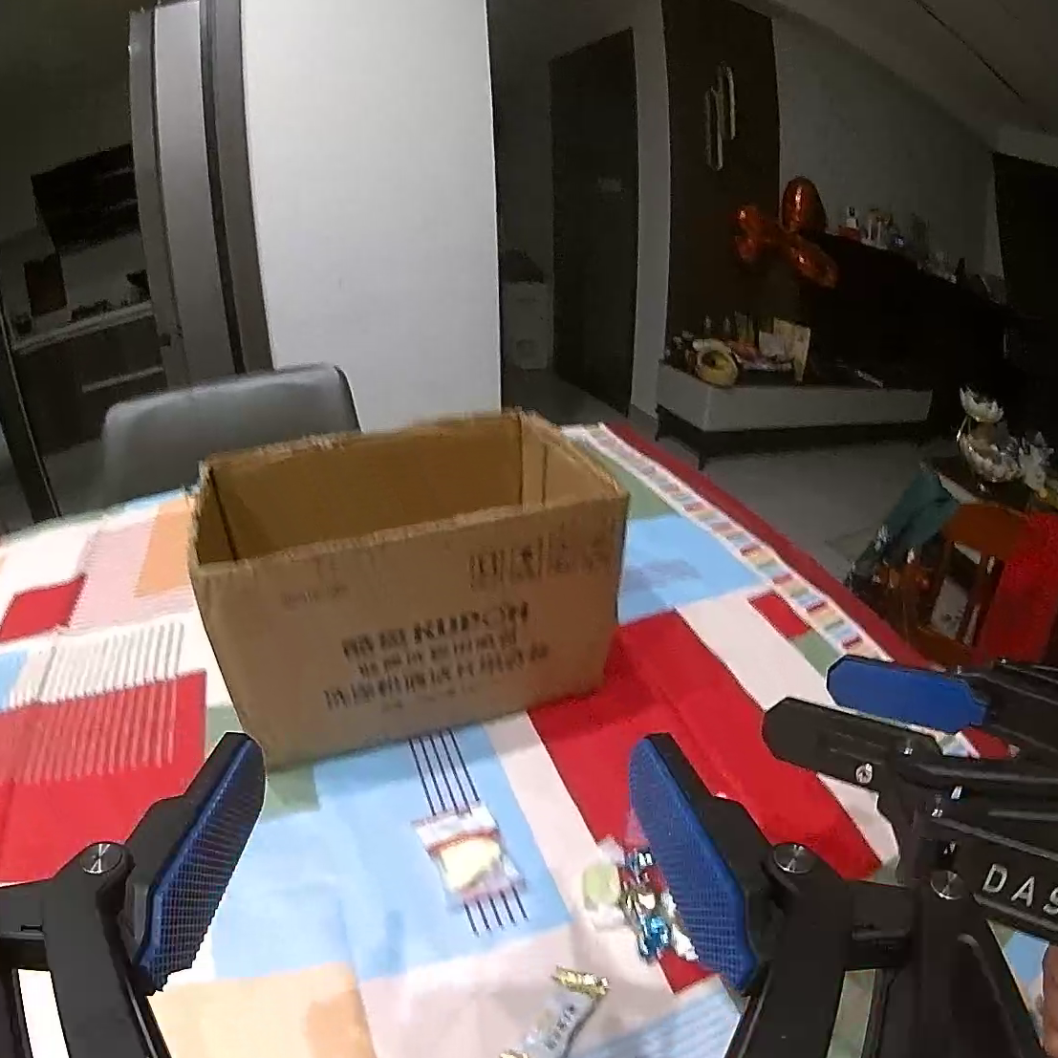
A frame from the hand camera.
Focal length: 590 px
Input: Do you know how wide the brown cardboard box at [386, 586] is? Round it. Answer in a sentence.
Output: The width of the brown cardboard box at [386, 586] is 22 centimeters.
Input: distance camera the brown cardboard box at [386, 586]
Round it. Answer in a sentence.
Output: The distance between the lens and the brown cardboard box at [386, 586] is 29 centimeters.
